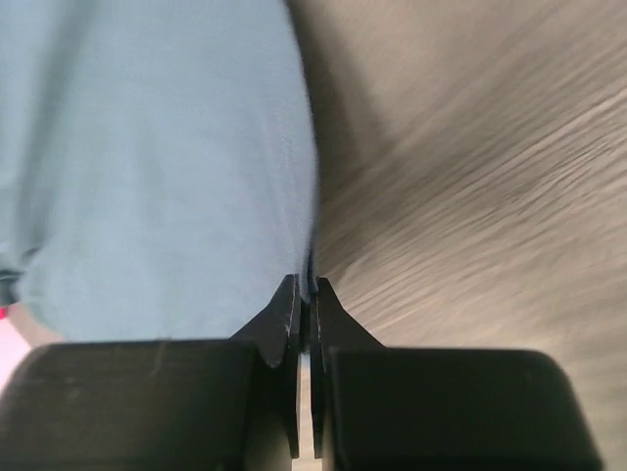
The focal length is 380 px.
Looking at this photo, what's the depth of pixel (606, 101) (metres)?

I'd say 0.110 m.

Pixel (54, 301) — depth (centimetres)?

It's roughly 47.4 cm from the lens.

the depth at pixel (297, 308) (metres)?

About 0.103 m.

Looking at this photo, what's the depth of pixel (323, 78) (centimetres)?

Approximately 15.5 cm.

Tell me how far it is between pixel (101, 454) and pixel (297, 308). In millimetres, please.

They're about 75 mm apart.

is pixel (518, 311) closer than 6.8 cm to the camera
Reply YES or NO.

NO

